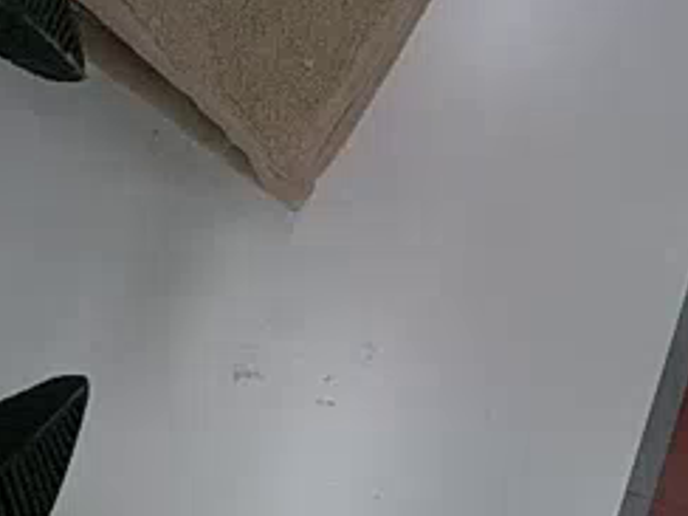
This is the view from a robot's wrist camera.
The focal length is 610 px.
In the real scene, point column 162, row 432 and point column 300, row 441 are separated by 7 cm, point to point.
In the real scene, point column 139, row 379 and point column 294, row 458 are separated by 9 cm, point to point.
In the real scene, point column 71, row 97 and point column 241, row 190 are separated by 8 cm, point to point.
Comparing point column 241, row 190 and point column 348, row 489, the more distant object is point column 348, row 489.
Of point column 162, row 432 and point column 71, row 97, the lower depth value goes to point column 71, row 97.
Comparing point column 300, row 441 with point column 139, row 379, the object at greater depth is point column 300, row 441.
